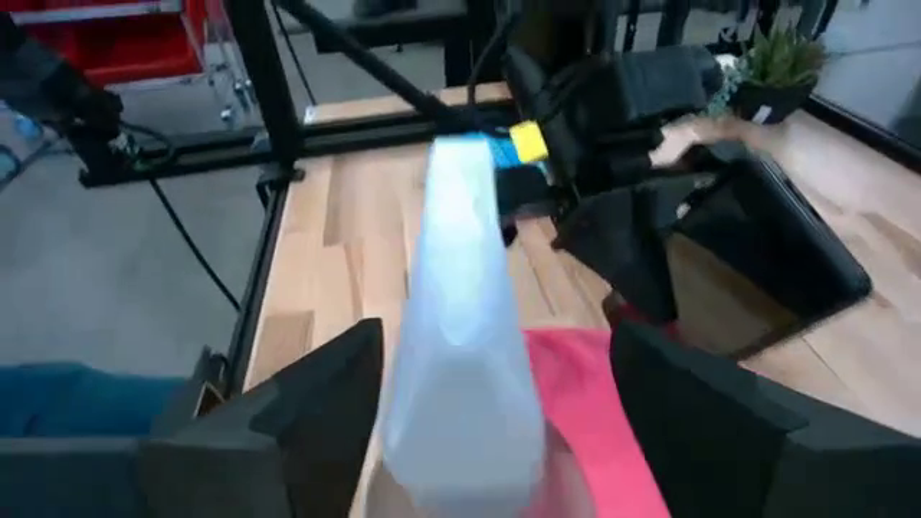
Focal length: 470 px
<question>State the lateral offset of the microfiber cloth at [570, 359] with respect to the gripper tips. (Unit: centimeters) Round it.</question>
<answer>My estimate is 7cm to the right.</answer>
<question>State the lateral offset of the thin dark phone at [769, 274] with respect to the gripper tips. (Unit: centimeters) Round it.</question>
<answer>My estimate is 12cm to the right.</answer>
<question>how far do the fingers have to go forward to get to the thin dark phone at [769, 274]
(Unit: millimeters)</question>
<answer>About 84mm.</answer>
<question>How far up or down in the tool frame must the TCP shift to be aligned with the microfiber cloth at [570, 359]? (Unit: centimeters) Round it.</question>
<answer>Go 13cm down.</answer>
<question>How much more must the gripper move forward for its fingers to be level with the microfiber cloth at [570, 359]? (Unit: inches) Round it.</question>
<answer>8in along the approach axis.</answer>
